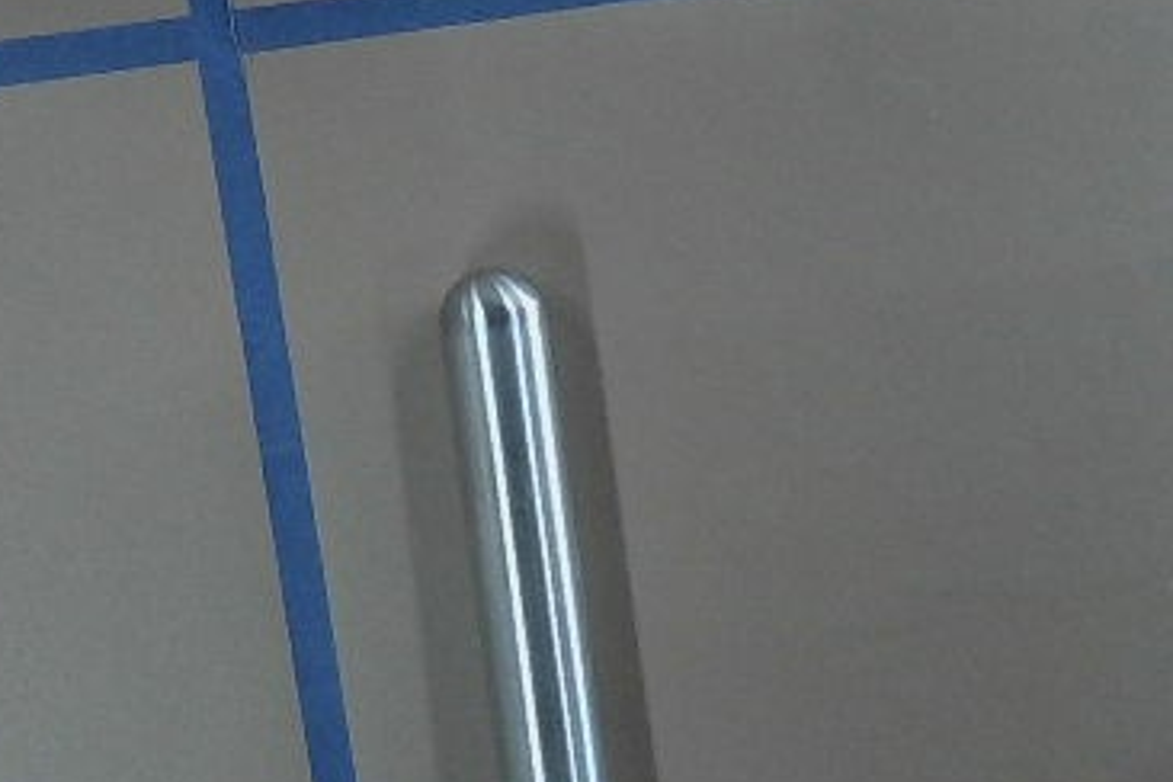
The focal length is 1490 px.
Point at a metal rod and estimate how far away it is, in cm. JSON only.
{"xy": [498, 350], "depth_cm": 32.8}
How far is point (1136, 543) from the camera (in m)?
0.354
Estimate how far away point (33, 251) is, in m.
0.326
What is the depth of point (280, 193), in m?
0.330
